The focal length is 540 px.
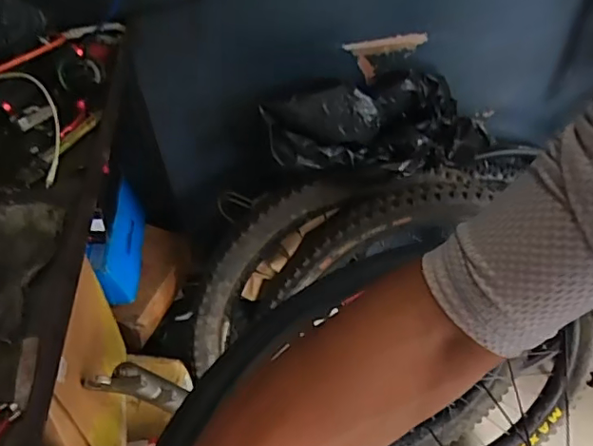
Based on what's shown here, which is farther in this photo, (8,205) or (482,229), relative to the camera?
(8,205)

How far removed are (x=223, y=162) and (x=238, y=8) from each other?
0.303 m

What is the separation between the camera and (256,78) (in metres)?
0.958

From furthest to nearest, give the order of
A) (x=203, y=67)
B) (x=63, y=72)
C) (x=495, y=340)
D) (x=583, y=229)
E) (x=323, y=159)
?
1. (x=203, y=67)
2. (x=323, y=159)
3. (x=63, y=72)
4. (x=495, y=340)
5. (x=583, y=229)

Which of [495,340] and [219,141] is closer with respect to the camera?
[495,340]

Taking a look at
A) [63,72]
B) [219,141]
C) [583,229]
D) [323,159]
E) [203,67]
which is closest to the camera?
[583,229]

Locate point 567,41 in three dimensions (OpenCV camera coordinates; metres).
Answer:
(0.449, -0.296, 0.910)

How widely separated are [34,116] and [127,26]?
0.736 feet

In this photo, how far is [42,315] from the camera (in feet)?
1.519

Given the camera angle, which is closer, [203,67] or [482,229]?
[482,229]

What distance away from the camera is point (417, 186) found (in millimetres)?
886

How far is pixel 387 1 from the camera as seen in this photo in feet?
3.435

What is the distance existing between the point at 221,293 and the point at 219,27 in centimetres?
42.7

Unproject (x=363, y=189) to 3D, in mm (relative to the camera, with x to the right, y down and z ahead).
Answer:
(112, -52, 903)

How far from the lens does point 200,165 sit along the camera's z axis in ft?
3.475

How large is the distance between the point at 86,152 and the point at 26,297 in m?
0.226

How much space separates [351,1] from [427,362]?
2.768ft

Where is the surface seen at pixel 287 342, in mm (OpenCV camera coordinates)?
(-8, 108, 475)

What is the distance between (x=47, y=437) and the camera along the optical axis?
0.545 meters

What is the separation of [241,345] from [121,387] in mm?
224

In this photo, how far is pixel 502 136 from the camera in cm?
102.6

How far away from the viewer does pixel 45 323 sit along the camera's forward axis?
45.9cm

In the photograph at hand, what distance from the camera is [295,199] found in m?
0.894
